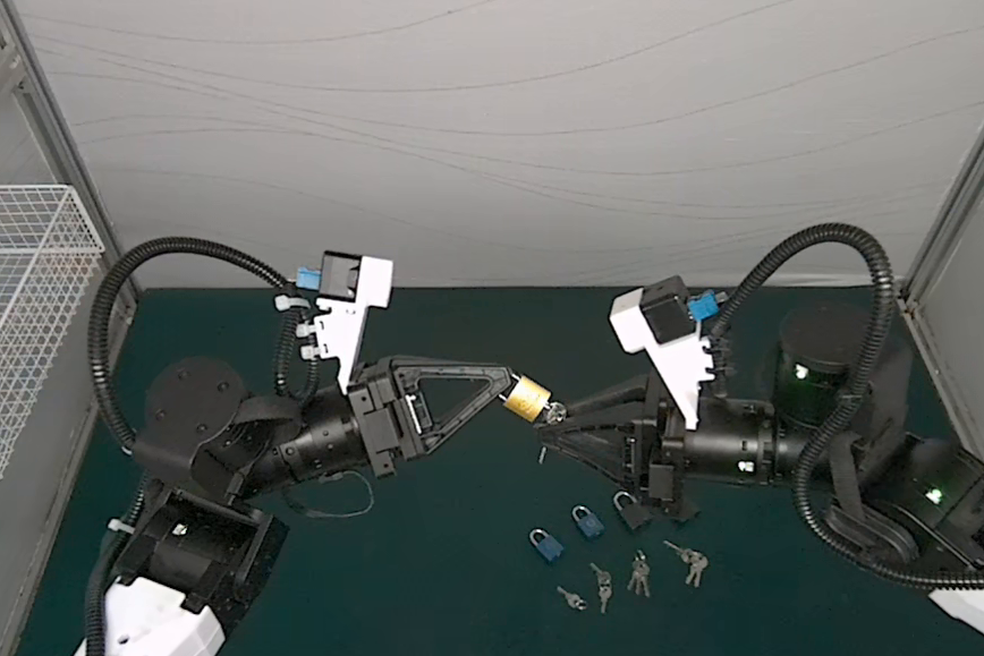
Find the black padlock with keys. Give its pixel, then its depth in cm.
(636, 516), 100.0 cm
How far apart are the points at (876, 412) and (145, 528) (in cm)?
45.2
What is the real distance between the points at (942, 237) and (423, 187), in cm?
74.1
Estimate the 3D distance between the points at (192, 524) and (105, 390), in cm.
11.8
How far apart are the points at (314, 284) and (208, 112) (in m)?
0.61
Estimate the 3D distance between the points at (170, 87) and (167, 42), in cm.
5.7
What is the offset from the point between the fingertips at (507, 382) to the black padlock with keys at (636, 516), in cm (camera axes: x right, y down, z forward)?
16.3, 16.9, 43.0
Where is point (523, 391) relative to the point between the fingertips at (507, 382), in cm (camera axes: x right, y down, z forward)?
1.1, 0.6, 0.1
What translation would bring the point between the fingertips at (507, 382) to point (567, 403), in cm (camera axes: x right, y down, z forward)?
4.2, 1.5, 1.0
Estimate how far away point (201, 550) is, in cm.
51.5
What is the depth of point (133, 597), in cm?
49.2
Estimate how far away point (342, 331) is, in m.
0.55
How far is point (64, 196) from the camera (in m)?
0.76
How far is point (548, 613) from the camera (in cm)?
93.0
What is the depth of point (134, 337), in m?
1.20
